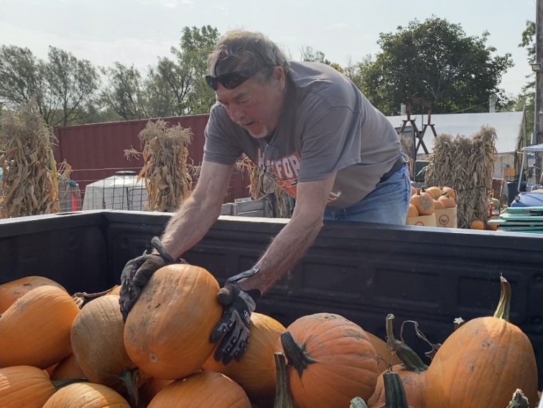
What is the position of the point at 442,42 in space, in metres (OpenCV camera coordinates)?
(14.49, -13.62, 45.65)

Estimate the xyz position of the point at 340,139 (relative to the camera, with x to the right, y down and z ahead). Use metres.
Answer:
(0.28, -0.26, 2.22)

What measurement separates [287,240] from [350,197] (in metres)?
0.88

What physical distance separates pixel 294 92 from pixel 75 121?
53381 millimetres

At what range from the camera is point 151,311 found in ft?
4.90

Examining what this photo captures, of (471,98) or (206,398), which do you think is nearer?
(206,398)

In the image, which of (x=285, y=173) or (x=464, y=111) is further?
(x=464, y=111)

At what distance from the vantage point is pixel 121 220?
2.67m

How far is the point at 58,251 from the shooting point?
2504 millimetres

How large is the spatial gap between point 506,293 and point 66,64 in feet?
178

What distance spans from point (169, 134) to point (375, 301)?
708 centimetres

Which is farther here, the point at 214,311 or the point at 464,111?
the point at 464,111

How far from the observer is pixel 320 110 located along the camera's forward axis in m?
2.24

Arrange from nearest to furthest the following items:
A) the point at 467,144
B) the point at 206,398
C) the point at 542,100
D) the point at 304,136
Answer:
the point at 206,398 → the point at 304,136 → the point at 467,144 → the point at 542,100

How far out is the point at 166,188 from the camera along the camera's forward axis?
8.67 metres

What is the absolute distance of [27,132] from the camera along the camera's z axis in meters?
6.79

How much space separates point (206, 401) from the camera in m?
1.42

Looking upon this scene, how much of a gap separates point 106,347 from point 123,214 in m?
1.14

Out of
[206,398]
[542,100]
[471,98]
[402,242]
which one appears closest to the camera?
[206,398]

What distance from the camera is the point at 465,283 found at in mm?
1840

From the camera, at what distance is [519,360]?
1.33 metres

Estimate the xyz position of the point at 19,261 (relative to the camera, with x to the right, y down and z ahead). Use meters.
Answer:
(-1.11, 0.25, 2.35)

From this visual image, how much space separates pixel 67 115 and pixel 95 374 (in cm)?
5344
